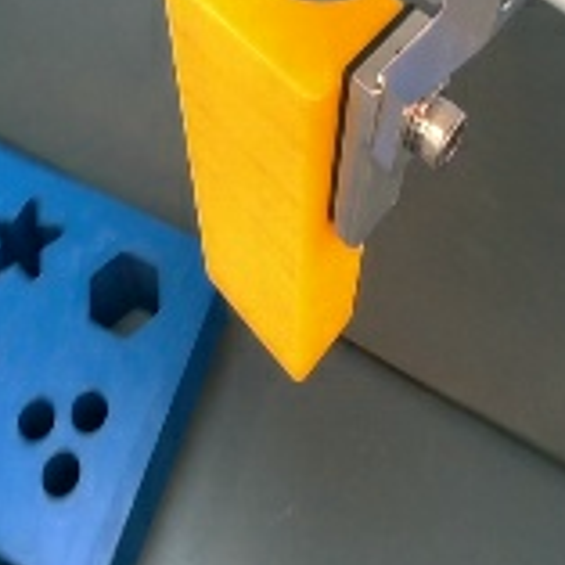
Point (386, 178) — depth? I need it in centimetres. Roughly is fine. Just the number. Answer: 12
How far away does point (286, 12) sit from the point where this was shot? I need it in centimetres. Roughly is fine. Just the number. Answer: 11
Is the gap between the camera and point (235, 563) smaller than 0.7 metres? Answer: Yes.
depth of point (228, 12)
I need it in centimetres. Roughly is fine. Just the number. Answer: 11
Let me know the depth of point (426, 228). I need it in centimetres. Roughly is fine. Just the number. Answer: 34
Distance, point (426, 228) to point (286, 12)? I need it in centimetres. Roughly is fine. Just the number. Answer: 24
